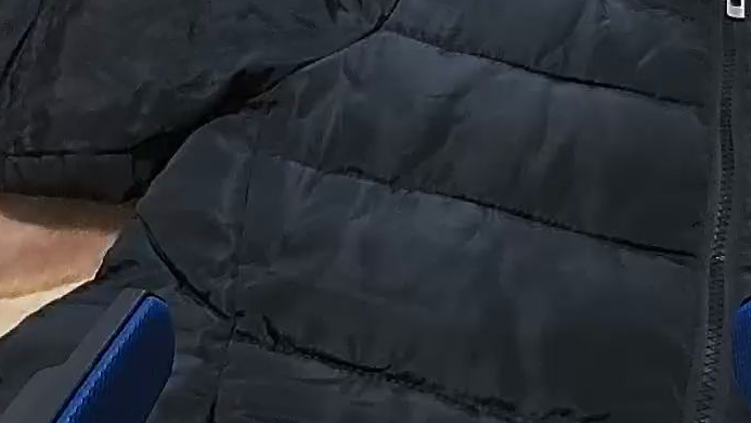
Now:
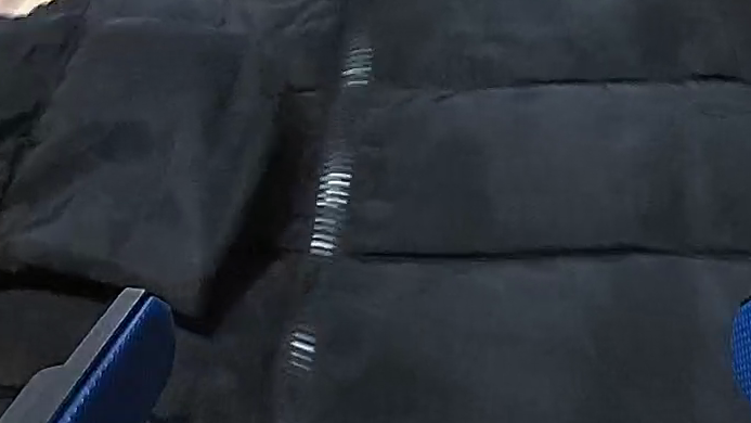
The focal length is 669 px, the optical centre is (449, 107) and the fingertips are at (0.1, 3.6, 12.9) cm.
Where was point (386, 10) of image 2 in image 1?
out of view
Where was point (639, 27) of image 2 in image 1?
out of view
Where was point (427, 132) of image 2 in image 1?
out of view
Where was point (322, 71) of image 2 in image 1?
[702, 89]
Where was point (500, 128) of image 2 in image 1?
out of view
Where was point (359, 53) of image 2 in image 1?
[735, 81]
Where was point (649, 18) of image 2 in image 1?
out of view
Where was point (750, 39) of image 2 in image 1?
out of view
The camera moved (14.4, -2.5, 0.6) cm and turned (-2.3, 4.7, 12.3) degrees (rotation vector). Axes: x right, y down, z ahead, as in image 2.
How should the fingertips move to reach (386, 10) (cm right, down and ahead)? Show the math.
Match in image 1: out of view, so can't triangulate
Estimated depth ≈ 31.5 cm
Right of the camera = (x - centre x) * depth / focal length = (386 - 449) * 31.5 / 669 = -3.0 cm
Down from the camera = (y - centre y) * depth / focal length = (10 - 107) * 31.5 / 669 = -4.6 cm
Offset = (right, down, depth) - fingertips = (-3.0, -4.6, 31.5) - (0.1, 3.6, 12.9) = (-3.1, -8.2, 18.6) cm
If I closed now, would that point be between the fingertips? no
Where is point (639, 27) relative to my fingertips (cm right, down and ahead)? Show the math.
Match in image 1: out of view, so can't triangulate
Estimated depth ≈ 28.4 cm
Right of the camera ≈ 8.4 cm
Down from the camera ≈ -3.5 cm
Offset = (right, down, depth) - fingertips = (8.4, -3.5, 28.4) - (0.1, 3.6, 12.9) = (8.3, -7.1, 15.5) cm
If I closed now, would that point be between the fingertips? no
